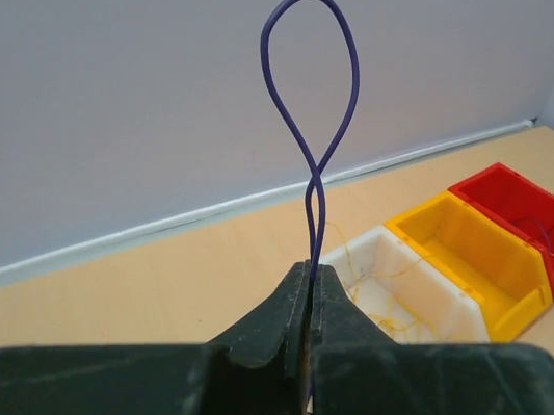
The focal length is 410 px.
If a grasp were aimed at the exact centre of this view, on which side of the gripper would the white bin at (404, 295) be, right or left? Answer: Right.
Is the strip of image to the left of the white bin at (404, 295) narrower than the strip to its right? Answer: No.
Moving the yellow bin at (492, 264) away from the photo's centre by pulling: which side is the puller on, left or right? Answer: Right.
